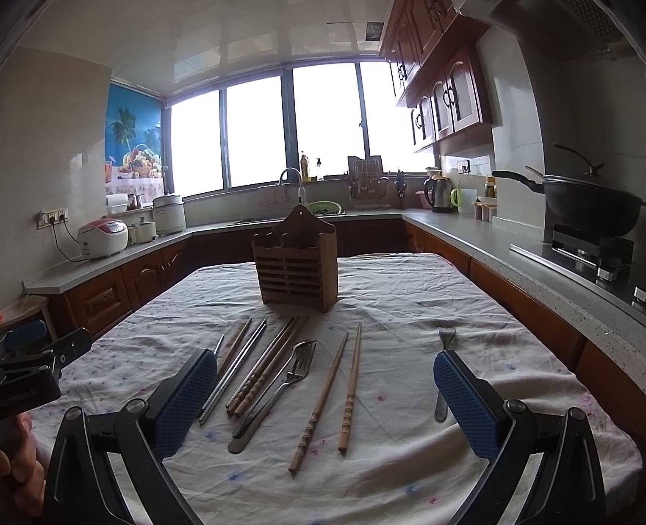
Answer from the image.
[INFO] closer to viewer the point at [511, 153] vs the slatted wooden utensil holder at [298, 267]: The slatted wooden utensil holder at [298, 267]
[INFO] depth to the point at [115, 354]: 32.0 centimeters
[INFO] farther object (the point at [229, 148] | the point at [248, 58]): The point at [229, 148]
